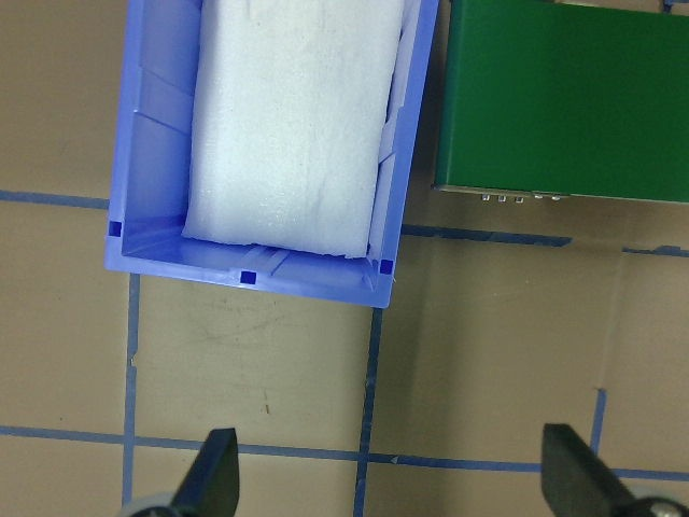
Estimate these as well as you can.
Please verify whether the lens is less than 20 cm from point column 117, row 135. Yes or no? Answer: no
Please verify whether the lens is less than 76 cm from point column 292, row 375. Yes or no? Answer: yes
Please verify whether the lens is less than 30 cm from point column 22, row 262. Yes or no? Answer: no
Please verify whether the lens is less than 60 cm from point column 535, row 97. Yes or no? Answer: yes
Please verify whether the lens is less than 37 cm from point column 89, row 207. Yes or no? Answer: no
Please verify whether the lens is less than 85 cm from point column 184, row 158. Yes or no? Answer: yes
